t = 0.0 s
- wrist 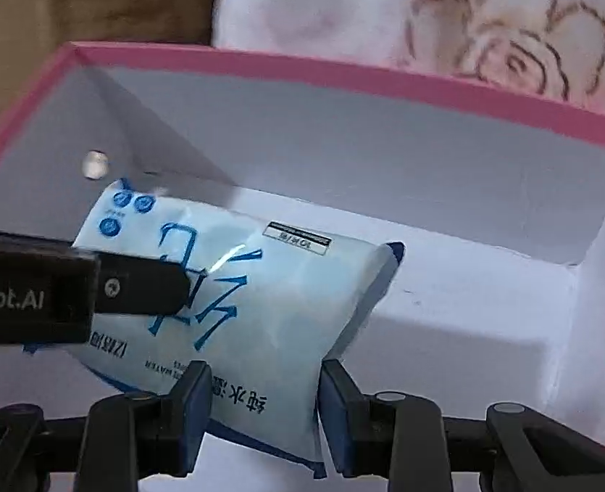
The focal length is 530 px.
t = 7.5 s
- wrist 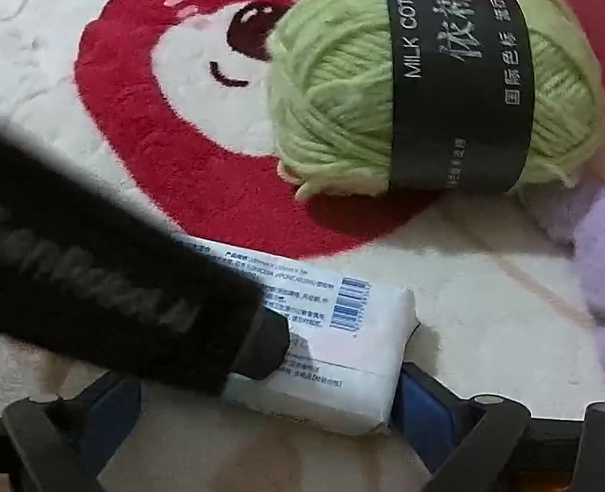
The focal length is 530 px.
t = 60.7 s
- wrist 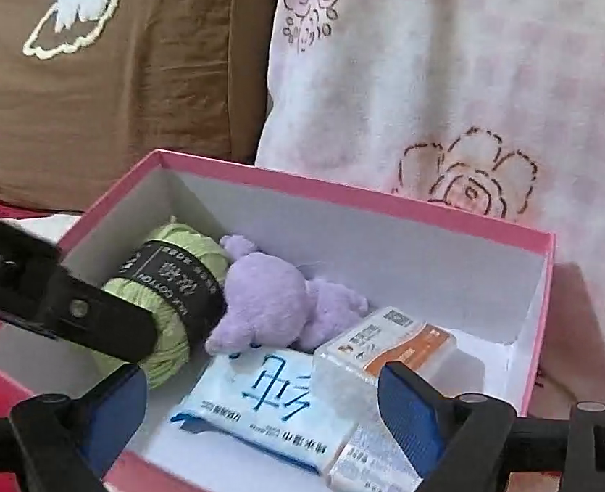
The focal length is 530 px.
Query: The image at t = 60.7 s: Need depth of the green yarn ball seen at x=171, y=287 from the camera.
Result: 33.1 cm
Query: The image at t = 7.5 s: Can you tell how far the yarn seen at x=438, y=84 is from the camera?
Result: 14.2 cm
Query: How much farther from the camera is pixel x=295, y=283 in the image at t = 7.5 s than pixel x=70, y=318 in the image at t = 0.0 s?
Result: 2.6 cm
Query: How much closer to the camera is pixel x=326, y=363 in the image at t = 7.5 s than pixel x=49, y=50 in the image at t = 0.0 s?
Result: 18.9 cm
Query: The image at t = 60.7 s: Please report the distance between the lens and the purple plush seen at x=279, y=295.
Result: 34.4 cm
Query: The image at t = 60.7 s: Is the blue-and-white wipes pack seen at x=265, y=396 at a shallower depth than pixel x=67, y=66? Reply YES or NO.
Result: YES
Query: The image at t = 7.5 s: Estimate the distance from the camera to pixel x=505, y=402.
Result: 9.5 cm
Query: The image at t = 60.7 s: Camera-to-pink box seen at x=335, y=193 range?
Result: 33.3 cm
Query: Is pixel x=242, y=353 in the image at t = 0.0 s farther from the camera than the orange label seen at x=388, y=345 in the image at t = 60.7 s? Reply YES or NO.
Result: NO
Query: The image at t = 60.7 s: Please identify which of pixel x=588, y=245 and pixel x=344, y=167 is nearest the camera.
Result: Pixel x=588, y=245
